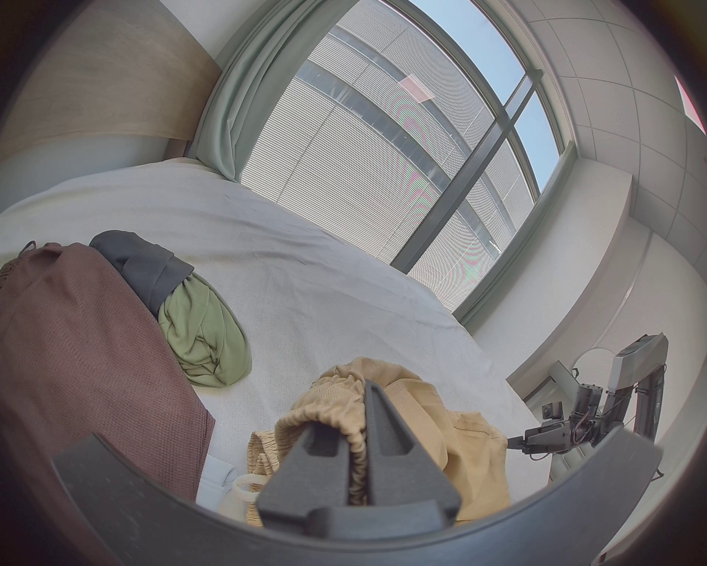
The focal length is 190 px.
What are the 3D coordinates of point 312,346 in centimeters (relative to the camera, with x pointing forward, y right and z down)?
(30.3, -6.7, 10.4)

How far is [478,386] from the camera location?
544mm

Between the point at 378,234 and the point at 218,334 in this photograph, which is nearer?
the point at 218,334

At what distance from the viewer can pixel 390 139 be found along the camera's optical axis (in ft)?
3.371

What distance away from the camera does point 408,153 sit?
1109 mm

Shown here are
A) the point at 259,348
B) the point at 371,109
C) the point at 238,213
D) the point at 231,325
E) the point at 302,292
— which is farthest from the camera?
the point at 371,109

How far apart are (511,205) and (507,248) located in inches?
16.83

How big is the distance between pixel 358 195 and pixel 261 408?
123.5 centimetres

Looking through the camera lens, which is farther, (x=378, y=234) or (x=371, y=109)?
(x=378, y=234)

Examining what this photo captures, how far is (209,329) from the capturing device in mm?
178

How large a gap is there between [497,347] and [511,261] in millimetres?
883

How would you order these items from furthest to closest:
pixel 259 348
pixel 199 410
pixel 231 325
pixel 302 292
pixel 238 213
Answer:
1. pixel 238 213
2. pixel 302 292
3. pixel 259 348
4. pixel 231 325
5. pixel 199 410

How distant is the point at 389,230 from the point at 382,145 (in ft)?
1.970

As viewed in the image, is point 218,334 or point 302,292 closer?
point 218,334

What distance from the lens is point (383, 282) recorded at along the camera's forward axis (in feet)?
2.893

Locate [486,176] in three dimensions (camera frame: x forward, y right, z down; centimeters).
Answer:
(125.1, 110.7, -88.7)

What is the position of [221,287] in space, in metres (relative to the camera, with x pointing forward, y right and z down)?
(0.273, -0.214, 0.007)

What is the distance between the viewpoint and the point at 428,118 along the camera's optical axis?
993 mm

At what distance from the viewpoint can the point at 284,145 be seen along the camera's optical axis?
0.869 meters

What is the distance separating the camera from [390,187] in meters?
1.211

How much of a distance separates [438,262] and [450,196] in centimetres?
56.1

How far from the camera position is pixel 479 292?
1737mm

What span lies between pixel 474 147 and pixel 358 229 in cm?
120.2
